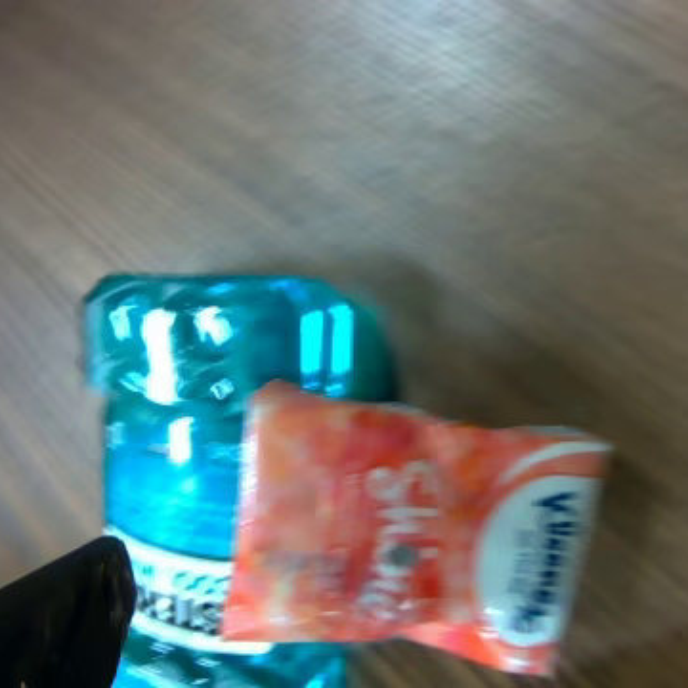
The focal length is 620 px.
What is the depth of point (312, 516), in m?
0.118
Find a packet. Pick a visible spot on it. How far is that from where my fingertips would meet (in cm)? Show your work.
Where the fingertips would meet: at (430, 569), depth ≈ 9.5 cm
Packet: at (413, 515), depth ≈ 11.9 cm
Forward = object depth - fingertip depth = 11.9 - 9.5 = 2.4 cm
Right of the fingertips ≈ -0.3 cm
Down from the fingertips ≈ -0.2 cm
Distance = sqrt(forward^2 + right^2 + down^2) = sqrt(2.4^2 + (-0.3)^2 + (-0.2)^2) = 2.4 cm
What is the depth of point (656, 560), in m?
0.145
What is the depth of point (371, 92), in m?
0.166
